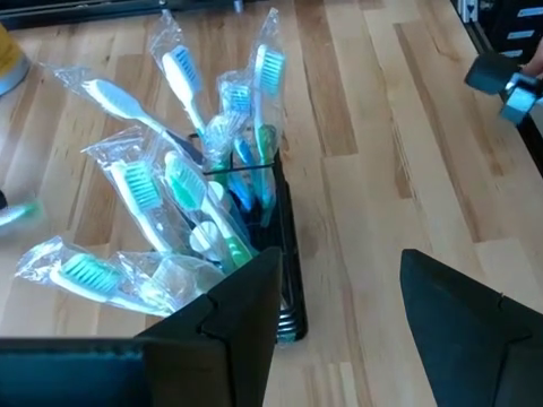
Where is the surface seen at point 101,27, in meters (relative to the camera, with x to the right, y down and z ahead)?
(-0.254, -0.264, 0.575)

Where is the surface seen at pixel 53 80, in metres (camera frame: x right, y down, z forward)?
(-0.293, -0.166, 0.525)

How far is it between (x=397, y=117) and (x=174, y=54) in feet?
0.951

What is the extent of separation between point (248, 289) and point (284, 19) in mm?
538

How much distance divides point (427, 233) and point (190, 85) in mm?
252

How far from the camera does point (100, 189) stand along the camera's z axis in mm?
422

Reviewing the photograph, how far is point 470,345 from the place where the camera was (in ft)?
0.213

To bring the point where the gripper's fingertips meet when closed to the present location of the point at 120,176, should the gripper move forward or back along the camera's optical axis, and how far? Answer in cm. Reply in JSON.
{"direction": "forward", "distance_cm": 7.4}

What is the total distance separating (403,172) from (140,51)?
40.2 cm

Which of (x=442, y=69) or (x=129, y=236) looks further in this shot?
(x=442, y=69)

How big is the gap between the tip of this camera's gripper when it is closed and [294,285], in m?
0.227

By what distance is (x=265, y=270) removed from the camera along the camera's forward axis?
0.291 ft

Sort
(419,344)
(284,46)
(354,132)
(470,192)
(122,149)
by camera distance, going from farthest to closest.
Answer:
(284,46) > (354,132) > (470,192) > (122,149) > (419,344)

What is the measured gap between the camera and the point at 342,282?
0.332 m

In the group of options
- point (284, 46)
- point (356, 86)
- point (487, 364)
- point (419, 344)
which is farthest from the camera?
point (284, 46)

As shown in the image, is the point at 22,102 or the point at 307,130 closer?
the point at 307,130

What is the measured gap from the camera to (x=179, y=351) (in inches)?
1.74

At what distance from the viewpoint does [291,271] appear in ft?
1.093

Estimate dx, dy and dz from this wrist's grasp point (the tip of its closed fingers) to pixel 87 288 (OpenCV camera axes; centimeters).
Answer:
(-10.2, 1.8, 6.3)

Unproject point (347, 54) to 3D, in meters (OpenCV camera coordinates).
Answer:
(0.102, -0.198, 0.481)

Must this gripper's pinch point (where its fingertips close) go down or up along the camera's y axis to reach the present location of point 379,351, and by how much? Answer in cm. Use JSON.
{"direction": "down", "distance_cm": 10.4}

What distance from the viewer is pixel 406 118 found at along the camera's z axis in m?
0.416

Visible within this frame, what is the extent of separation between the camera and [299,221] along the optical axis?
0.369m

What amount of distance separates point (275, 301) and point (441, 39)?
50.9 cm

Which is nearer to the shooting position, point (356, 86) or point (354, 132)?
point (354, 132)

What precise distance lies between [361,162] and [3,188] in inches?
15.83

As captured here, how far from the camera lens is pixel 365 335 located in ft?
1.003
